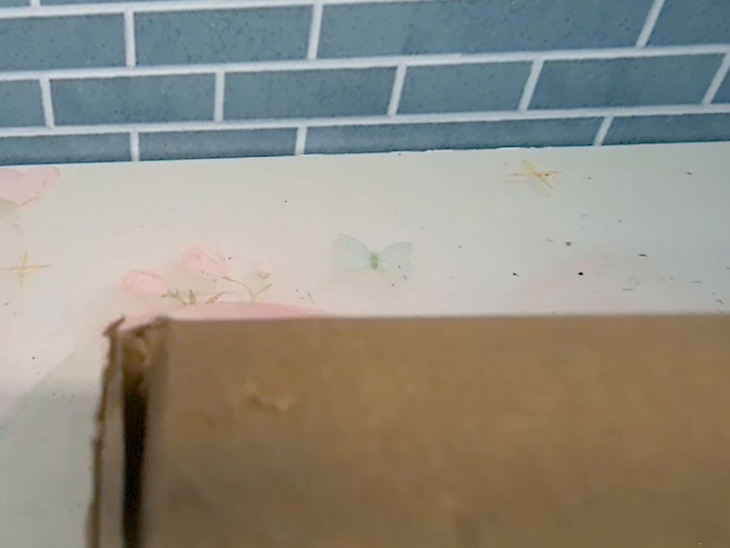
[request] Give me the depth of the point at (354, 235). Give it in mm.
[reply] About 393 millimeters
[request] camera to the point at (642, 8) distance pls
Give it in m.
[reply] About 0.510 meters
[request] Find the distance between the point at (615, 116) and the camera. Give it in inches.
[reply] About 21.9 inches
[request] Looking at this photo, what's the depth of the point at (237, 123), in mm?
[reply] About 472 millimeters
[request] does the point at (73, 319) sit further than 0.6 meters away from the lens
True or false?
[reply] False
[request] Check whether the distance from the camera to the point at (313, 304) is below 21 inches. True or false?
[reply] True
